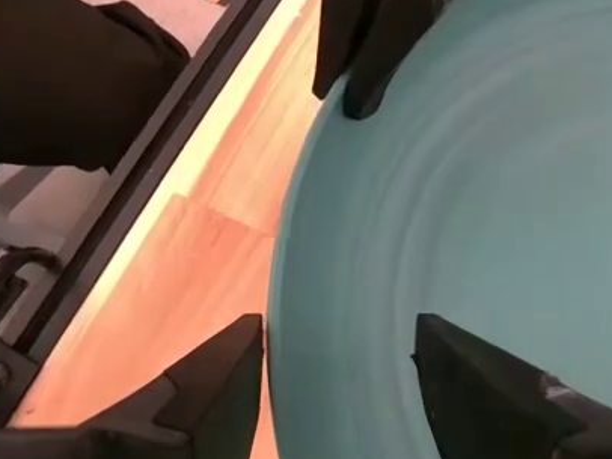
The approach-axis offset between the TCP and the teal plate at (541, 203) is 2 inches.
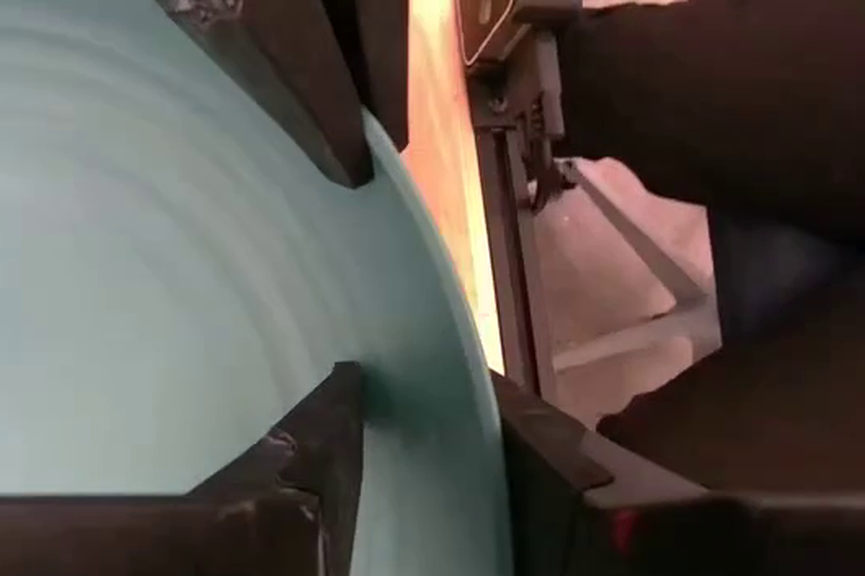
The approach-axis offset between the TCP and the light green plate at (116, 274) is 1 inch.
